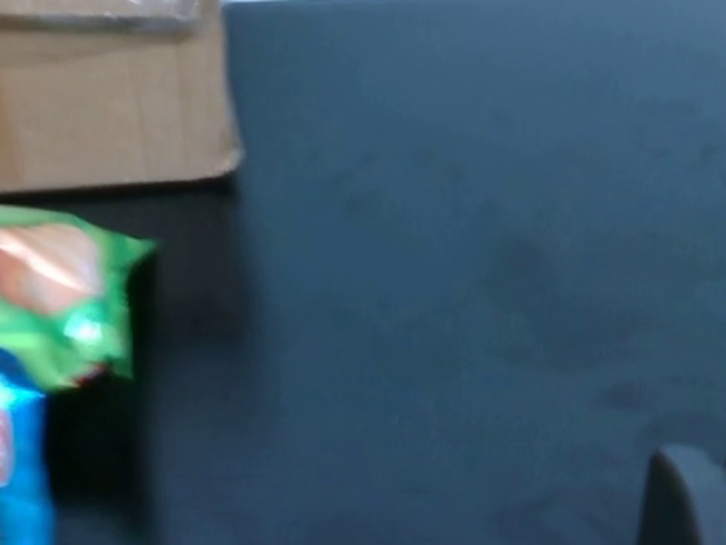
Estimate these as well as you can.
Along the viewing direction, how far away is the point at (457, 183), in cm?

47.7 cm

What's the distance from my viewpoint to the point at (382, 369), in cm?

38.5 cm

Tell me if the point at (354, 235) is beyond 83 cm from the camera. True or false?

False

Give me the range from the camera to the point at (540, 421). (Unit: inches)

14.6 in

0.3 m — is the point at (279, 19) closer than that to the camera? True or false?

False

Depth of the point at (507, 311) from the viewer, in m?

0.412 m

